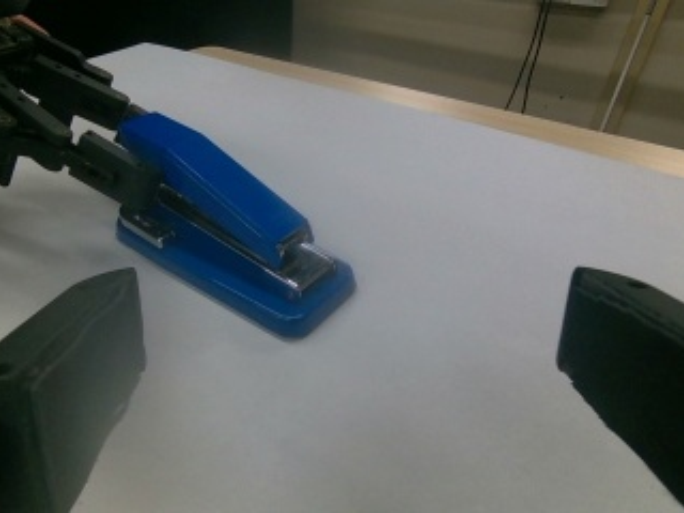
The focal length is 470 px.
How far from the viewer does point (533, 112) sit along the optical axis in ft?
4.56

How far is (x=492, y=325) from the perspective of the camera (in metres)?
0.20

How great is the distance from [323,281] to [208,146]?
8.4 cm

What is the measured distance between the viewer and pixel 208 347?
0.623ft

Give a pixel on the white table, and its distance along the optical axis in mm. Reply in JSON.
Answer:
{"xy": [522, 214], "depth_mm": 275}

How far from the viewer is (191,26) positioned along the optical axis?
98.9 centimetres

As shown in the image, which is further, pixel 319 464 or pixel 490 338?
pixel 490 338

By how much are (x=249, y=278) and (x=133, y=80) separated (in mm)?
353

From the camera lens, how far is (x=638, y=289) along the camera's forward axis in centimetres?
7.9

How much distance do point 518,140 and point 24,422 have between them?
1.183 feet

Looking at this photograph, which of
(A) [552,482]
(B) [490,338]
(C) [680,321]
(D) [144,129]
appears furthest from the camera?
(D) [144,129]

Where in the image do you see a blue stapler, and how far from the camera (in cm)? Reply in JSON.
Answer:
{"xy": [225, 227], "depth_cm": 20.5}

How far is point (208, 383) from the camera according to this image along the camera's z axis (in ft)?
0.58

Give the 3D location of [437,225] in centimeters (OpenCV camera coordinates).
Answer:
(5.3, -1.7, 26.4)

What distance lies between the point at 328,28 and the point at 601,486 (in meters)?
1.62

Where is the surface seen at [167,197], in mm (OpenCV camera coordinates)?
(-88, -30, 229)

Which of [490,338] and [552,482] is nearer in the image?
[552,482]

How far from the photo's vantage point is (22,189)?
0.935 ft

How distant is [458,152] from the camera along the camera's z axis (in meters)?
0.34
